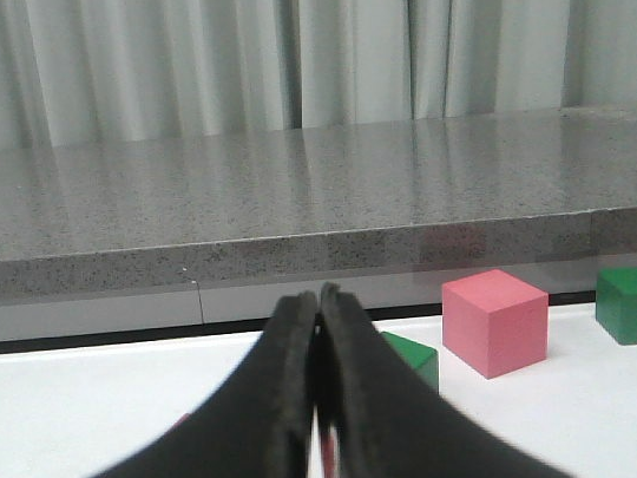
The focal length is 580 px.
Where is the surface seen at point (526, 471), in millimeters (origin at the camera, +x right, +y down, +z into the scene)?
(22, 24, 62)

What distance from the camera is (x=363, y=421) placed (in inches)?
2.86

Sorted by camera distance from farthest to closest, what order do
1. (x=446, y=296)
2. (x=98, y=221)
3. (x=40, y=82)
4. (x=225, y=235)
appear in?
(x=40, y=82)
(x=98, y=221)
(x=225, y=235)
(x=446, y=296)

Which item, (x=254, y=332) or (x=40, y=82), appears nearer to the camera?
(x=254, y=332)

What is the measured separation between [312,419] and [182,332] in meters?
0.512

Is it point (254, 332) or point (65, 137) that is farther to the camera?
point (65, 137)

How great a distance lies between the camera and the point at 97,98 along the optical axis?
1102 mm

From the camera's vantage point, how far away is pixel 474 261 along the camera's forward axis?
21.83 inches

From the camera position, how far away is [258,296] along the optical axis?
1.885 ft

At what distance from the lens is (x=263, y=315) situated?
1.915 feet

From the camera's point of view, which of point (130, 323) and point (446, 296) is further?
point (130, 323)

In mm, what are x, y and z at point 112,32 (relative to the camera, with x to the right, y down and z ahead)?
(-372, -373, 1026)

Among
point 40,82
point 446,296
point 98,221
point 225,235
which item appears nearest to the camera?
point 446,296

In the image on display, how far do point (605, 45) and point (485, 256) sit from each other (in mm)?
796

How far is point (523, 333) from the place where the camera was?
0.476 meters

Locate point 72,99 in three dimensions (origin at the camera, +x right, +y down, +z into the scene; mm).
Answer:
(-465, -263, 1082)

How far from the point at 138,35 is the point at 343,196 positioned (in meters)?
0.614

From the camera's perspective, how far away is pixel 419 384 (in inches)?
3.30

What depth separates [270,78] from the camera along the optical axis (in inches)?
42.37

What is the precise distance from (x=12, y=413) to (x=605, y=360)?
1.600 ft

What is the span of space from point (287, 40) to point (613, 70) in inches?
25.30

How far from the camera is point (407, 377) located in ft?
0.282

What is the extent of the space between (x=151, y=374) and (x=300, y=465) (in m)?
0.478
